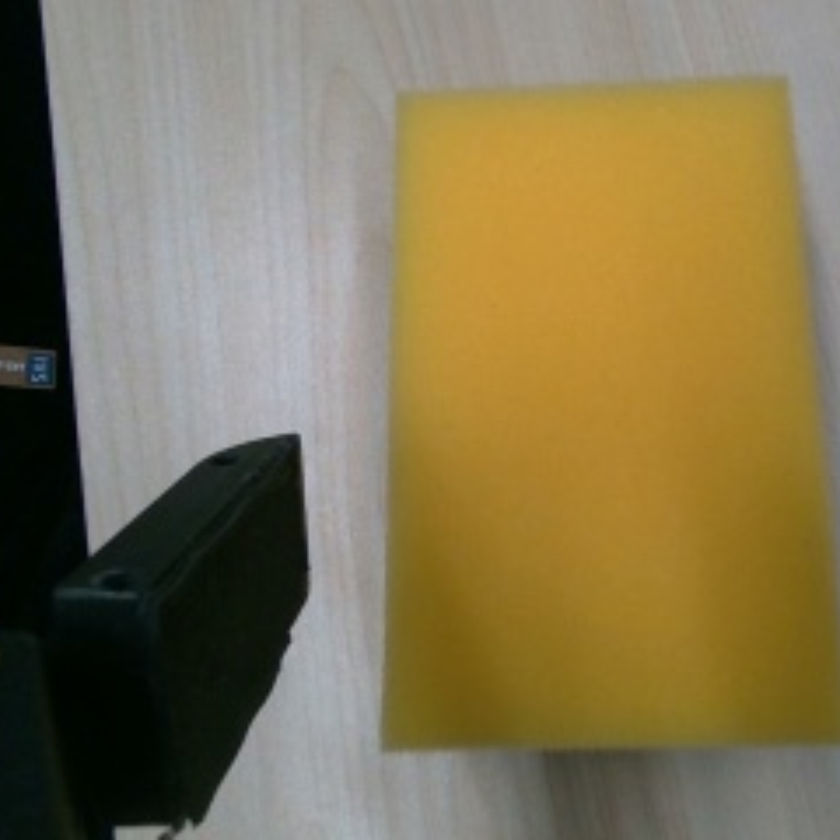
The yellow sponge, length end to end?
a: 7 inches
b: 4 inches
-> b
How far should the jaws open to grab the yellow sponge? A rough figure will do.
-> 3 inches.
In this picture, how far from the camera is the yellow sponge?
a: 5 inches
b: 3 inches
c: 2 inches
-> a
